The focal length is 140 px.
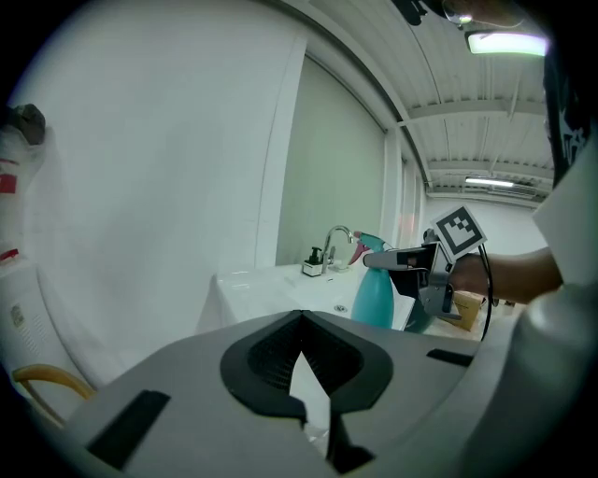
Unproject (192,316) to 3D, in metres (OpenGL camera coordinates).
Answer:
(-0.410, -0.303, -0.422)

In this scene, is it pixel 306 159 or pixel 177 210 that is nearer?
pixel 177 210

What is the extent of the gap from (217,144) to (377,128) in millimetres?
2047

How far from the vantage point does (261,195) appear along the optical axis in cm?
54.3

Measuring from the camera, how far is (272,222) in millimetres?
588

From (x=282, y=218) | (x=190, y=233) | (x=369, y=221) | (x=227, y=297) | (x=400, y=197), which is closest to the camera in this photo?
(x=227, y=297)

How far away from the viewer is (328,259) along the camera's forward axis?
77.5 centimetres

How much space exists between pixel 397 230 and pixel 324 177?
1.458m

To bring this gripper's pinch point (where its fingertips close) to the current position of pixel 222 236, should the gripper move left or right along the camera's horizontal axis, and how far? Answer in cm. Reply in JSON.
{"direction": "left", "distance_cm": 28.7}

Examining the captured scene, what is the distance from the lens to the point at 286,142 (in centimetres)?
57.1

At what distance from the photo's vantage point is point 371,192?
1.442 metres

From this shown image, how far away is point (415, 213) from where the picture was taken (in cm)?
284.4

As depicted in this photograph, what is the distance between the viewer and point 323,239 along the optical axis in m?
1.026

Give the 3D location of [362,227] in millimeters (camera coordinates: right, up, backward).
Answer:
(642, 113, -1383)

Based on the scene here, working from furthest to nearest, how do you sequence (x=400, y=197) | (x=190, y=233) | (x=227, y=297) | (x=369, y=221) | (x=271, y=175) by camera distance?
(x=400, y=197), (x=369, y=221), (x=271, y=175), (x=190, y=233), (x=227, y=297)

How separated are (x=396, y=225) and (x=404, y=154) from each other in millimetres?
1661

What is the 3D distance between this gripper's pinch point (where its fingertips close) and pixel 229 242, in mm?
467

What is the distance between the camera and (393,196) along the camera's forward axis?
1631mm

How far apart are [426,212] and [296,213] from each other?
4908mm

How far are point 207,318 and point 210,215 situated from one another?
40.7cm

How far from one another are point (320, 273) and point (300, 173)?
1.958ft

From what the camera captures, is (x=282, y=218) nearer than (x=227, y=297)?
No

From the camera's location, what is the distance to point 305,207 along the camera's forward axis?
0.875m

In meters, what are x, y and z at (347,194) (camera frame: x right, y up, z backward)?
(0.406, 0.376, -1.148)

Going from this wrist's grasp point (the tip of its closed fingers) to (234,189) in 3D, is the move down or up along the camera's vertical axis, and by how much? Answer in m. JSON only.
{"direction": "up", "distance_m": 0.235}

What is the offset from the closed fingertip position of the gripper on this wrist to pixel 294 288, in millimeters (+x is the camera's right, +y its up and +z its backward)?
(-29, -153, -442)

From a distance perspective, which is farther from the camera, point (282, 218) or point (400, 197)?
point (400, 197)
